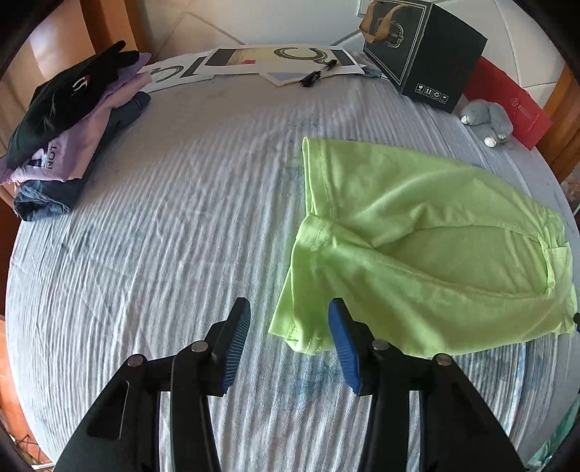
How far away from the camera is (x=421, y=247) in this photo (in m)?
0.167

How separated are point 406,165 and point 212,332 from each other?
22.0 cm

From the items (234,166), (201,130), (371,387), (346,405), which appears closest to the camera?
(371,387)

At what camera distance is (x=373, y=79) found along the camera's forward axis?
293mm

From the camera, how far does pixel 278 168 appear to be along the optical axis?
0.651 feet

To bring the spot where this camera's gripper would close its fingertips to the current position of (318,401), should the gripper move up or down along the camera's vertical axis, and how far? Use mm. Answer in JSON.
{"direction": "down", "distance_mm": 69}

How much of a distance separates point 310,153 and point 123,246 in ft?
0.631

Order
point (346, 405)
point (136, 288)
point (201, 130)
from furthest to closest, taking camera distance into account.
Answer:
1. point (201, 130)
2. point (136, 288)
3. point (346, 405)

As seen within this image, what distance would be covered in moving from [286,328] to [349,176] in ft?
0.439

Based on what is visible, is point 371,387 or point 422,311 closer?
point 371,387

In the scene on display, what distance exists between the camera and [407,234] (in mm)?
169

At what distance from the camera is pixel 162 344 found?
138 mm

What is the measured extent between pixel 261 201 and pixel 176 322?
118 mm

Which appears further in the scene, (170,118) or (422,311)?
(170,118)

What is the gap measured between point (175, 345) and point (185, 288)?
0.045 meters

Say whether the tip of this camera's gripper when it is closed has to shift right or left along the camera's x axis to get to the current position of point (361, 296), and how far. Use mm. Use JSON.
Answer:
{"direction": "right", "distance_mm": 51}

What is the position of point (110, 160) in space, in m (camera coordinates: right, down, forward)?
(-0.239, -0.117, 0.212)

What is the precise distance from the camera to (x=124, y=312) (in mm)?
144

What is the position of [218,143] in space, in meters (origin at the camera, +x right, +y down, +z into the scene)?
(-0.074, -0.111, 0.212)

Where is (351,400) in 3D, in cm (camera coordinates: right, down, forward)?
(4.4, 10.5, 12.6)

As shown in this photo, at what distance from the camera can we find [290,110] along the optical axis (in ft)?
0.778

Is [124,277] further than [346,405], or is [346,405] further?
[124,277]

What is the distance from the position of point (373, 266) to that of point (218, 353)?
0.379ft

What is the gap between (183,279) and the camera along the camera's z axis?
0.516ft

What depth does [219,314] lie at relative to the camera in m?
0.149

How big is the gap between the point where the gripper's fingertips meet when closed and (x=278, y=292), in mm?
26

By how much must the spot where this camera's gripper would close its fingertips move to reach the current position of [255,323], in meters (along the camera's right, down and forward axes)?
(-0.022, 0.017, 0.016)
